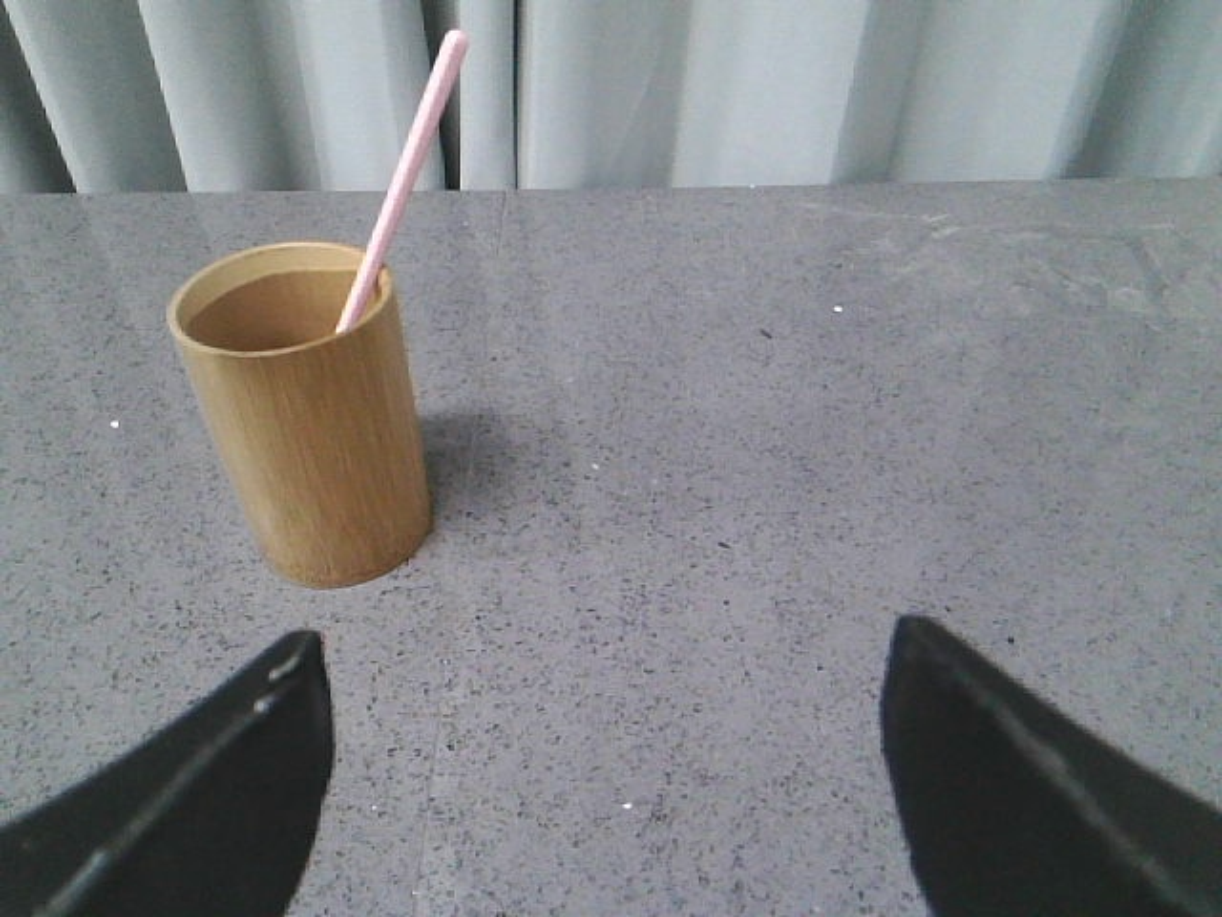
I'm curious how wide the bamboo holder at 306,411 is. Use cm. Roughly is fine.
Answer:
8 centimeters
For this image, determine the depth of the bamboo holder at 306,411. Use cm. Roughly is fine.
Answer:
35 centimeters
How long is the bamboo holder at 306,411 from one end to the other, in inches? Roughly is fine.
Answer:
6 inches
